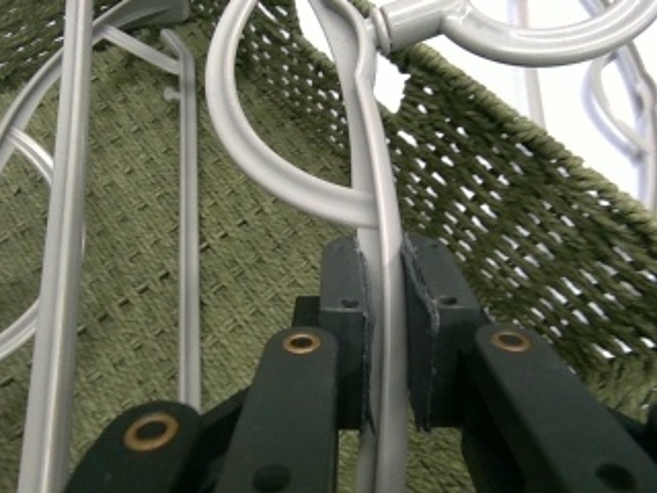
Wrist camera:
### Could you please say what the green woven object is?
A basket

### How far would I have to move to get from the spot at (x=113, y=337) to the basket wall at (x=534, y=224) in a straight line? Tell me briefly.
Straight-line distance, the spot at (x=113, y=337) to the basket wall at (x=534, y=224): 20.7 centimeters.

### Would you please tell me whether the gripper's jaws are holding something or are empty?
The gripper's jaws are closed around part of a grey item.

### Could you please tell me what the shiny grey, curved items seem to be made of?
Grey plastic

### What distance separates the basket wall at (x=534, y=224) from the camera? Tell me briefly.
Measured from the camera, the basket wall at (x=534, y=224) is 17.7 centimeters away.

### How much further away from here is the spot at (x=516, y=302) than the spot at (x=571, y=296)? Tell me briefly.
The depth of the spot at (x=516, y=302) exceeds that of the spot at (x=571, y=296) by 3.5 centimeters.

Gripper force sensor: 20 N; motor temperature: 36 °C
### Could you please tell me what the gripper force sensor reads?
20 N

